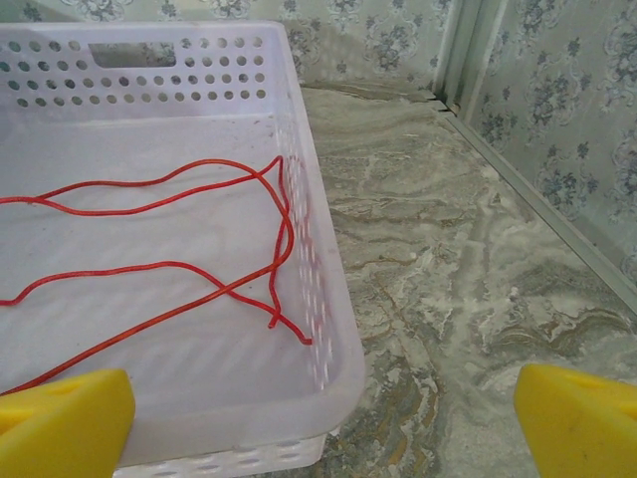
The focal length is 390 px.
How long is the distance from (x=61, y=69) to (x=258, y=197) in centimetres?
20.1

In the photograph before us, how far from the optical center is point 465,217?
28.1 cm

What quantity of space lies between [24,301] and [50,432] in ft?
0.61

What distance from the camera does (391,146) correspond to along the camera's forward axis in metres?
0.35

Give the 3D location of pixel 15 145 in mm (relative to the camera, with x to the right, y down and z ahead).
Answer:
(-250, -77, 316)

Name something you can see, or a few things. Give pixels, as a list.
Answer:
- red cable (207, 274)

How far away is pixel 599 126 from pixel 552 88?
6.2 cm

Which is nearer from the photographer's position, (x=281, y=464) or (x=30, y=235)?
(x=281, y=464)

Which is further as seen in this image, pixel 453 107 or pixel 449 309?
pixel 453 107

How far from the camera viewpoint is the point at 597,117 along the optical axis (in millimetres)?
313

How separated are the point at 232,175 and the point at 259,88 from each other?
87mm

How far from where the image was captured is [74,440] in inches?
2.92

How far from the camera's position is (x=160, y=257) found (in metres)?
0.24

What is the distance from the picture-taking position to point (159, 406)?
17.4 centimetres

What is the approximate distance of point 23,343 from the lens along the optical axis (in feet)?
0.64

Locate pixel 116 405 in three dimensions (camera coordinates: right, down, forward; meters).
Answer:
(-0.047, 0.038, 0.089)

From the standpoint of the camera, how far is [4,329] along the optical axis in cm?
20.0

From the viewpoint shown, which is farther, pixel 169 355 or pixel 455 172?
pixel 455 172
